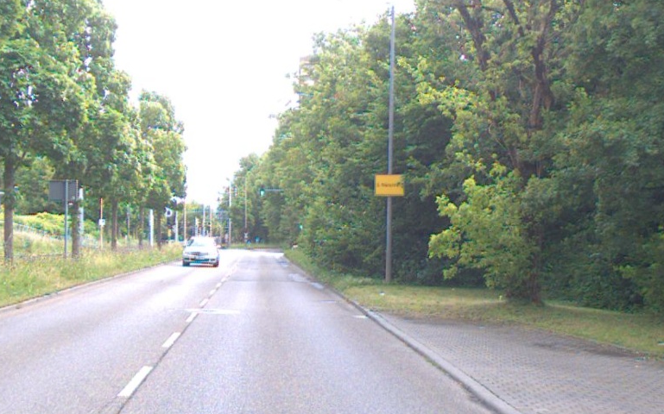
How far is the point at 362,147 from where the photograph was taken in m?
43.5

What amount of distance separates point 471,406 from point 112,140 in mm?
36025

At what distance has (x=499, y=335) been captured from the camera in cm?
2231

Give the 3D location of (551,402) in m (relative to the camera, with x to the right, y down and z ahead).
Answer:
(2.13, 1.81, 13.55)

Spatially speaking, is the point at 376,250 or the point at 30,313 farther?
the point at 376,250

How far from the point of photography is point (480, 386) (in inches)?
584

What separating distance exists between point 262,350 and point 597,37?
8686mm

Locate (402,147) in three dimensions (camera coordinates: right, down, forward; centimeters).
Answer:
(219, -174, 4325)

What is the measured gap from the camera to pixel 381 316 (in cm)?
2674

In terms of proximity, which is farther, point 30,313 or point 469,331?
point 30,313

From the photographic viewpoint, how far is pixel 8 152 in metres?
35.0

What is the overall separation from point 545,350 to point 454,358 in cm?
226

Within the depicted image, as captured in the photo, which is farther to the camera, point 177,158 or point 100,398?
point 177,158

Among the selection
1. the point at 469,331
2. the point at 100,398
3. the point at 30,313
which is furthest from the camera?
the point at 30,313

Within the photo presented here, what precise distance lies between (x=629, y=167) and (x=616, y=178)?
733 mm

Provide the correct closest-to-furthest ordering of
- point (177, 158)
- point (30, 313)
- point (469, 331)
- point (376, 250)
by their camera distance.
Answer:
point (469, 331)
point (30, 313)
point (376, 250)
point (177, 158)

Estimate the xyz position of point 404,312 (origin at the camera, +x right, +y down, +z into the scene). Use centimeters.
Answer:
(147, 205, 2841)

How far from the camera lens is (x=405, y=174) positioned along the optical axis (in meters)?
41.5

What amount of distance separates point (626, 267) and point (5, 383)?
1860 cm

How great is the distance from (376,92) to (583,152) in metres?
21.2

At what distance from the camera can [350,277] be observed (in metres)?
41.4

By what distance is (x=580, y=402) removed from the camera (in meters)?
13.6

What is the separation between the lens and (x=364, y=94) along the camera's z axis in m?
48.8
